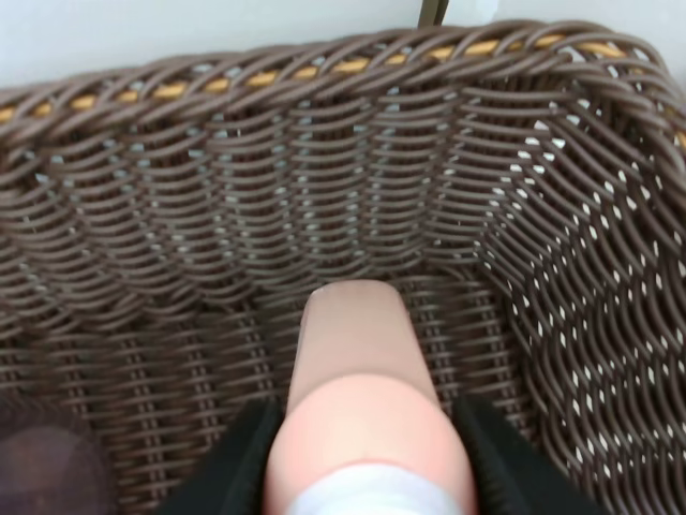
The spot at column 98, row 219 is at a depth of 7.5 inches.
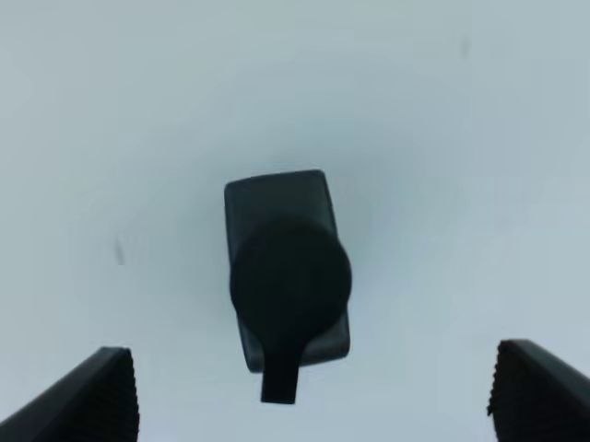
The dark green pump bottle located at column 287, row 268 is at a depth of 5.6 inches.
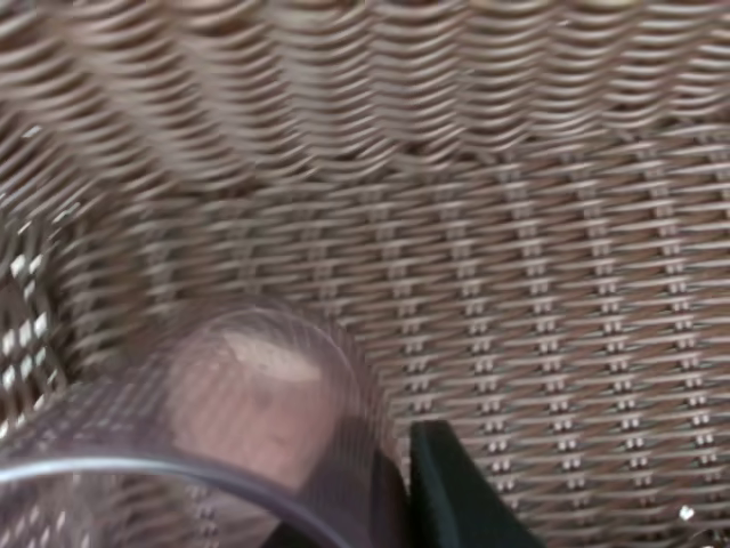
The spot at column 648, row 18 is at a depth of 6.3 inches.
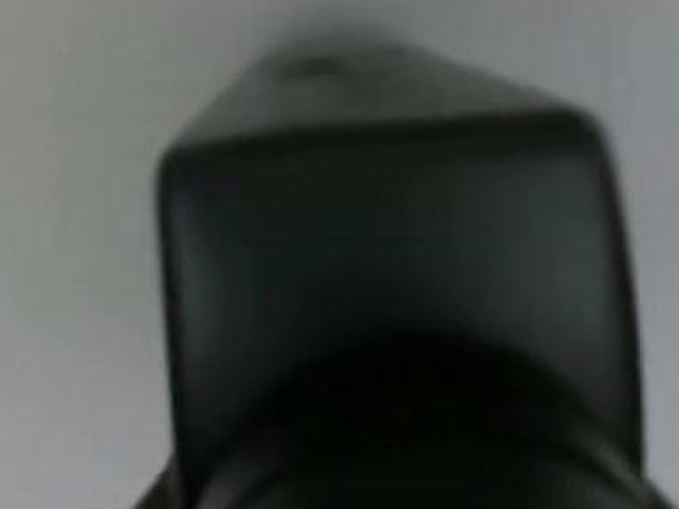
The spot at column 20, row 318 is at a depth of 7.0 inches.
